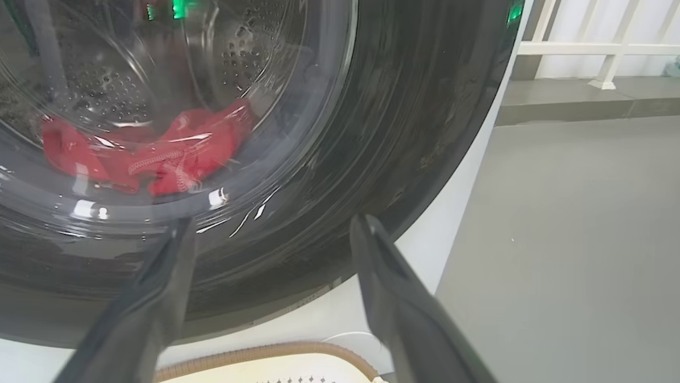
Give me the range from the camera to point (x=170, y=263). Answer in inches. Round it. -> Maybe 3 in.
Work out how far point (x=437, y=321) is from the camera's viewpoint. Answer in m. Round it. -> It's roughly 0.07 m from the lens.
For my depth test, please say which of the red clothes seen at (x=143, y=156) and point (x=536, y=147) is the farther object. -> Point (x=536, y=147), it's more distant.
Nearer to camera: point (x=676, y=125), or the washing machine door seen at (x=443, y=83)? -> The washing machine door seen at (x=443, y=83), it seems.
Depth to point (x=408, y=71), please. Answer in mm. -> That's 274 mm.
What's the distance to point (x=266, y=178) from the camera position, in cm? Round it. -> It's 34 cm away.
